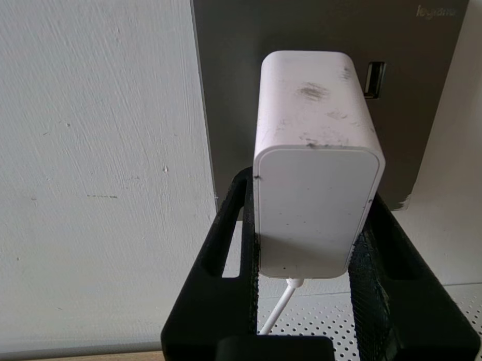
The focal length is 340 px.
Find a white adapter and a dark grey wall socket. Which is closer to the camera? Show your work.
White adapter: at (319, 159), depth ≈ 8.1 cm
Dark grey wall socket: at (395, 34), depth ≈ 11.4 cm
Comparison: 8.1 < 11.4
Answer: white adapter
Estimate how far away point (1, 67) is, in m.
0.125
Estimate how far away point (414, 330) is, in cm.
6.8
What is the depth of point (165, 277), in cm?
19.3
